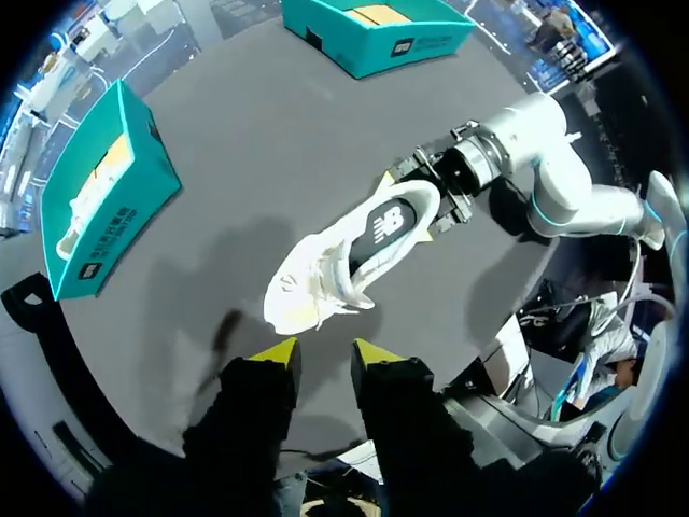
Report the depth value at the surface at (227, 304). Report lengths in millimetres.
Approx. 341 millimetres
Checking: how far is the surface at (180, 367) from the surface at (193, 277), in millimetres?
Approx. 190 millimetres
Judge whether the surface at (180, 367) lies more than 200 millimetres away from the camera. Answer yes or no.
Yes
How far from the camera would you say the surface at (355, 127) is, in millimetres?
Approx. 361 millimetres
